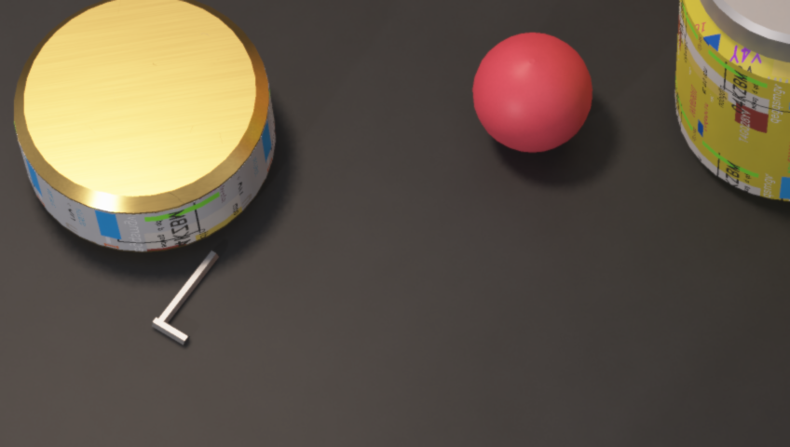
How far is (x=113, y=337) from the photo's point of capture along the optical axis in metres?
1.102

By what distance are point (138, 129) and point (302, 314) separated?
8.1cm

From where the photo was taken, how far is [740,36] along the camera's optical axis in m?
1.039

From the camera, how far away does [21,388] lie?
1094mm

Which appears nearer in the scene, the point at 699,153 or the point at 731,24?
the point at 731,24

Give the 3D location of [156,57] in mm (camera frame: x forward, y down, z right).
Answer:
(1112, -55, -79)

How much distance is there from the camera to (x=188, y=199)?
1089mm

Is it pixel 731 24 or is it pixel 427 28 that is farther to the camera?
pixel 427 28

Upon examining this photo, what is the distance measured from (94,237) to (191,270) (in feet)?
0.111

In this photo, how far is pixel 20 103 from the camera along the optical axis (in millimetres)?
1108

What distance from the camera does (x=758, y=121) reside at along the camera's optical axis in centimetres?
106.8

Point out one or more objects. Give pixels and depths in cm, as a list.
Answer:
- can [145,123]: 110.0 cm

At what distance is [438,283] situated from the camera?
1106mm

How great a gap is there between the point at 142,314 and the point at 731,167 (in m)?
0.200

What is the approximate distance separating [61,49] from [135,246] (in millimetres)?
71

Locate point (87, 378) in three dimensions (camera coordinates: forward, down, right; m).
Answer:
(1.095, 0.051, -0.101)

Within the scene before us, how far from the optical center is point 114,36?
1117mm

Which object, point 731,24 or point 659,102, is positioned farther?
point 659,102
